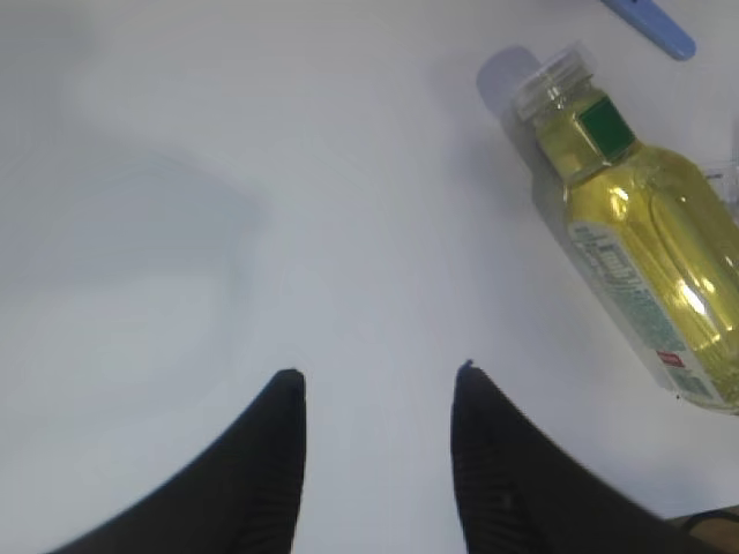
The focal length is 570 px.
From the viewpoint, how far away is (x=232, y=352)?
1.013 ft

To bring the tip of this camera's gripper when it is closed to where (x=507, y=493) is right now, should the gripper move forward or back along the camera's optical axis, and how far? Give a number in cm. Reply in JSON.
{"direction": "back", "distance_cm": 4.0}

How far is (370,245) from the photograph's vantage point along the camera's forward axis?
321 mm

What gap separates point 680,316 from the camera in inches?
11.16

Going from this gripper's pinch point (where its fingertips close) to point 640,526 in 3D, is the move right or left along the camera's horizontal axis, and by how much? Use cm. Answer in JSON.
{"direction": "right", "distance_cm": 2.9}

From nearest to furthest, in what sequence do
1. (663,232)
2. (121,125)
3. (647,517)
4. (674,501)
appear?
(647,517) < (663,232) < (121,125) < (674,501)

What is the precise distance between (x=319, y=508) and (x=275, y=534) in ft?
0.779

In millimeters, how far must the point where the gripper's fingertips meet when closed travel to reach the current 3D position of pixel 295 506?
26

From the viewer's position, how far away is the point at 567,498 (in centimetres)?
7.3

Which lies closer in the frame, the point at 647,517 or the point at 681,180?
the point at 647,517

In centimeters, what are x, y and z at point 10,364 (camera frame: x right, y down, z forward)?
(-18.4, 5.4, 29.4)

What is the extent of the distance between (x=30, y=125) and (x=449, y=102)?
0.227 meters

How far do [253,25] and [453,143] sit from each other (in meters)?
0.130

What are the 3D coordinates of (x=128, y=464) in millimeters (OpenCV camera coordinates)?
(-126, 108, 299)

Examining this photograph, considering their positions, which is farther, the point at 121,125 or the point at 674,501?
the point at 674,501

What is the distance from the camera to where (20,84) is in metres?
0.301

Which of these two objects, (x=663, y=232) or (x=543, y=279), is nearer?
(x=663, y=232)

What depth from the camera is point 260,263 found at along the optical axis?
0.313 metres

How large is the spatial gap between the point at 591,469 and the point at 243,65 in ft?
0.996

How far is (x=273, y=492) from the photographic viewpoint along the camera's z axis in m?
0.088

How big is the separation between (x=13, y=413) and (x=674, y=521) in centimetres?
37.4

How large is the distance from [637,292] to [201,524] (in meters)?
0.279

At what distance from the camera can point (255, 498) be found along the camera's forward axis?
7.6cm

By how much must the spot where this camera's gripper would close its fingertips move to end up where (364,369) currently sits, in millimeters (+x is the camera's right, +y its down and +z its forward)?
(-5, 31, 197)

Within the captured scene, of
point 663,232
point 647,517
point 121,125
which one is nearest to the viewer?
point 647,517

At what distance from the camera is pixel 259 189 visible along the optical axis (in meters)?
0.315

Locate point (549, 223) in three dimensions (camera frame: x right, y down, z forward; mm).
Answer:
(106, -21, 336)
